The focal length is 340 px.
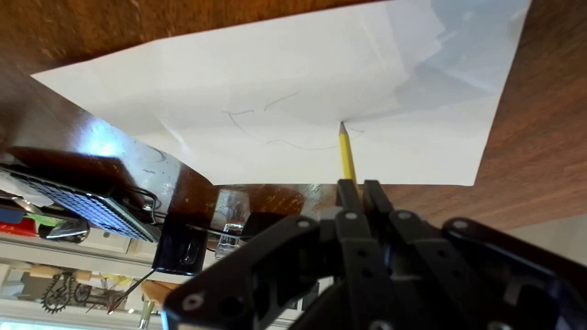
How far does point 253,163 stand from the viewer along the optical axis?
1.051 feet

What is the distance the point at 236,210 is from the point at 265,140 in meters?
0.24

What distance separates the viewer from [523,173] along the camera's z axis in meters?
0.27

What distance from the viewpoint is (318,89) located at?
0.660ft

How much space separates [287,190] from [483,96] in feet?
0.77

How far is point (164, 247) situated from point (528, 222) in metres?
0.51

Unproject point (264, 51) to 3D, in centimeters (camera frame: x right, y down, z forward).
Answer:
(-1.7, -6.1, 17.7)

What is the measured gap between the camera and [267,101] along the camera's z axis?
21.9cm

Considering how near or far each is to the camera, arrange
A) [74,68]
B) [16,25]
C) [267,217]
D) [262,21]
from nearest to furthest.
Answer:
1. [262,21]
2. [16,25]
3. [74,68]
4. [267,217]

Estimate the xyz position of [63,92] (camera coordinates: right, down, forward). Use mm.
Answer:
(-169, -53, 244)

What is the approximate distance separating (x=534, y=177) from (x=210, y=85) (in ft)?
0.85

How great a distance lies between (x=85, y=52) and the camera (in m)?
0.20

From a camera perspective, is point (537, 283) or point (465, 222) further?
point (465, 222)

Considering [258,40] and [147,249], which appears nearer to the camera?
[258,40]

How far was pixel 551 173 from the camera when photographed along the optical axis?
260 mm

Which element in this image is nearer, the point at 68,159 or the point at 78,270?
the point at 68,159

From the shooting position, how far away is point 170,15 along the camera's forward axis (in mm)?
163

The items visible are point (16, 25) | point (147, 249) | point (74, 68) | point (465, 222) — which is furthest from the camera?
point (147, 249)

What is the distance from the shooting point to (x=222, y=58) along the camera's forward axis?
7.35 inches

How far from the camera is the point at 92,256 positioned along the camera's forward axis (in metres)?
1.71

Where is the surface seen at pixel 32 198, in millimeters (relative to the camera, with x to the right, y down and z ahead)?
(-413, 50, 528)

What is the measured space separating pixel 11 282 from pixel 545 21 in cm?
245.2

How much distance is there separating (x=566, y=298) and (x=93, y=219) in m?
0.73
